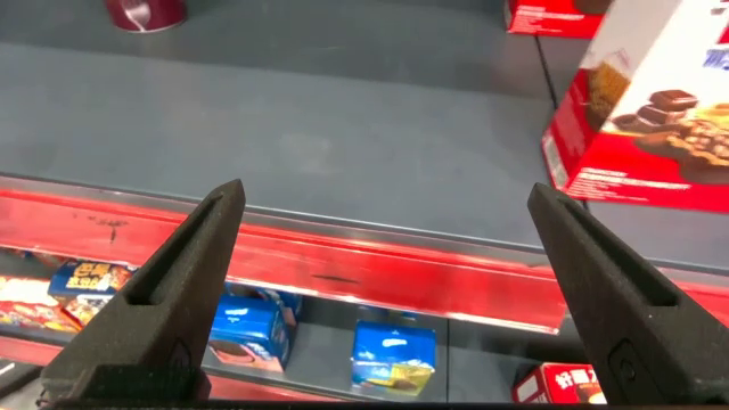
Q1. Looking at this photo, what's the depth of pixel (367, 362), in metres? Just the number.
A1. 0.422

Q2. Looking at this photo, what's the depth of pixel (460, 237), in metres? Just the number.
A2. 0.191

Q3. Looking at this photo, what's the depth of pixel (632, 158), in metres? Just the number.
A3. 0.178

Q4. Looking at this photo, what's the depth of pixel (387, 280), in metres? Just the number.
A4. 0.197

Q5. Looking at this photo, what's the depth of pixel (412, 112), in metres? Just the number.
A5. 0.255

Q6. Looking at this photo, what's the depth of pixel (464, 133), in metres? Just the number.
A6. 0.241

